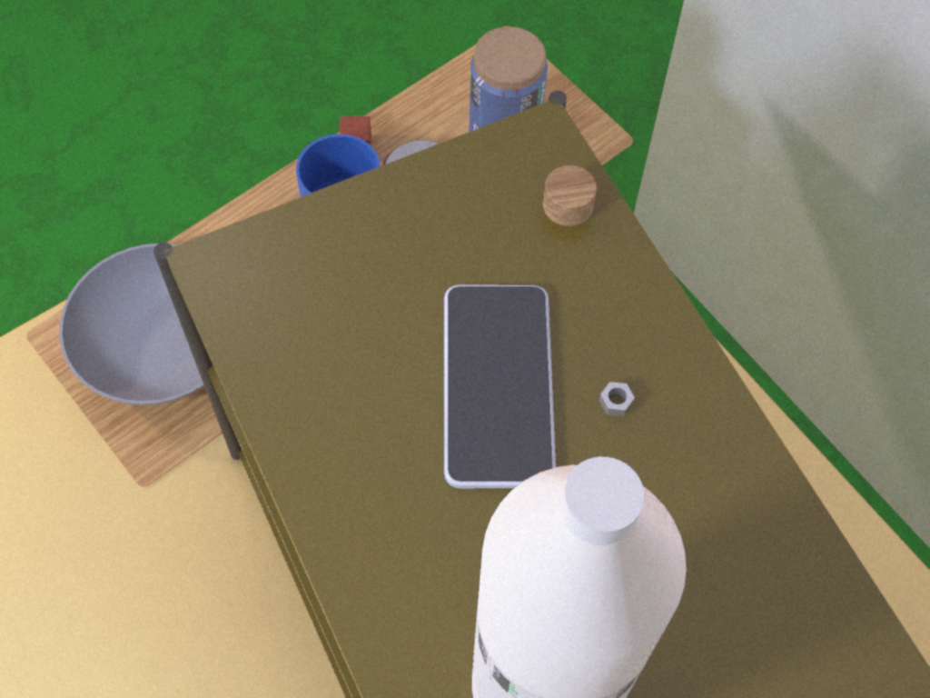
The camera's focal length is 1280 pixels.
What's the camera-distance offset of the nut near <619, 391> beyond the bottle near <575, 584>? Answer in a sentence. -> With the bottle near <575, 584> set to zero depth, the nut near <619, 391> sits at 0.33 m.
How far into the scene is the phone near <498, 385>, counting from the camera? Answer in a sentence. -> The camera's distance to the phone near <498, 385> comes out to 0.84 m.
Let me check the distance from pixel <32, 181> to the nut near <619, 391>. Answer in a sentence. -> As the crow flies, pixel <32, 181> to the nut near <619, 391> is 1.57 m.
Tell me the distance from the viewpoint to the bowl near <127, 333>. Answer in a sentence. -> From where the picture was taken, the bowl near <127, 333> is about 1.27 m away.
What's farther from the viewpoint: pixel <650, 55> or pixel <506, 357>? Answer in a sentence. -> Measured from the camera, the farther of pixel <650, 55> and pixel <506, 357> is pixel <650, 55>.
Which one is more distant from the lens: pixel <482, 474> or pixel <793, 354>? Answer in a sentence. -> Given pixel <482, 474> and pixel <793, 354>, the farther one from the lens is pixel <793, 354>.
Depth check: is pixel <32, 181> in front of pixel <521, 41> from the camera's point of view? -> no
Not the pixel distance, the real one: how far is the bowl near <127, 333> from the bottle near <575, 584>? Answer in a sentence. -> The direct distance between the bowl near <127, 333> and the bottle near <575, 584> works out to 0.86 m.
